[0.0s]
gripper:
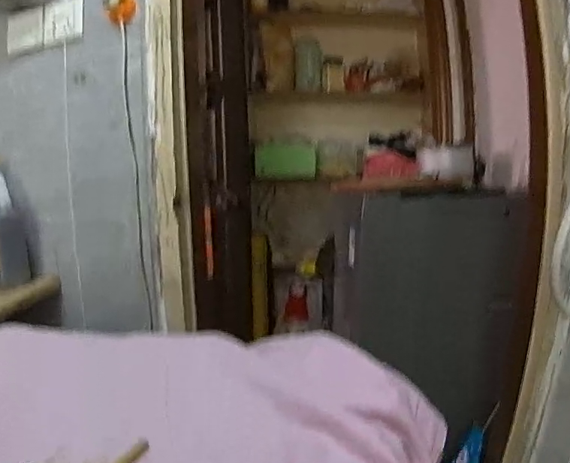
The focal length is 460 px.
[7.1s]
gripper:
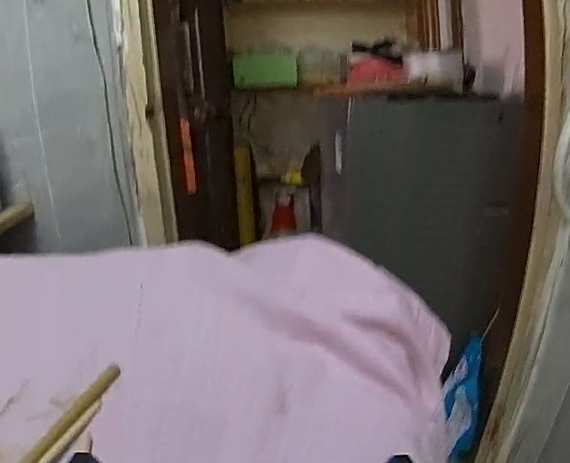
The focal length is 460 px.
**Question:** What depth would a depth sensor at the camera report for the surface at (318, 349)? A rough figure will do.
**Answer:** The surface at (318, 349) sits about 28 centimeters away.

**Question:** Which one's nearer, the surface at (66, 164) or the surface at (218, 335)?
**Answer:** That would be the surface at (218, 335).

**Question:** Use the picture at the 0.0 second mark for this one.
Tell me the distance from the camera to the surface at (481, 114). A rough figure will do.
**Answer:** Roughly 165 centimeters.

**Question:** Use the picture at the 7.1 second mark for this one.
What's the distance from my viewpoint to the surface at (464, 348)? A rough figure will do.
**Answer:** Maybe 121 centimeters.

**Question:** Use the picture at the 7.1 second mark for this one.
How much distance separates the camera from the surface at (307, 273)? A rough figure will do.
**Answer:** The camera is 35 centimeters from the surface at (307, 273).

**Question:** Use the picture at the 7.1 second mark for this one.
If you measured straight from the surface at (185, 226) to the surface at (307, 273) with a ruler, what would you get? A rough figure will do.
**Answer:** Close to 60 centimeters.

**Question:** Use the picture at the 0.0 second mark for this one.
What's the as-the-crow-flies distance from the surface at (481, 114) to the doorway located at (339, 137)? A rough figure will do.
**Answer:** Best guess: 66 centimeters.

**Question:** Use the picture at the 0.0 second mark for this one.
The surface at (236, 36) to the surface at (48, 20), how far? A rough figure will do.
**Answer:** It comes to 91 centimeters.

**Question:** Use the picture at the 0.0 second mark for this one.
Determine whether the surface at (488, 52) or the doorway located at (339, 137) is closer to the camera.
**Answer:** The surface at (488, 52) is the nearer one.

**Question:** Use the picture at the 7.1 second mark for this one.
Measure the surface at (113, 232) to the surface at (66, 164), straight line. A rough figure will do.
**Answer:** Roughly 15 centimeters in a straight line.

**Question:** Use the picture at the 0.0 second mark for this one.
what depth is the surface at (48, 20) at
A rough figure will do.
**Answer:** Close to 74 centimeters.

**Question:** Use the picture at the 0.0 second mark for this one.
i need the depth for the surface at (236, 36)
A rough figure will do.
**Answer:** Approximately 156 centimeters.

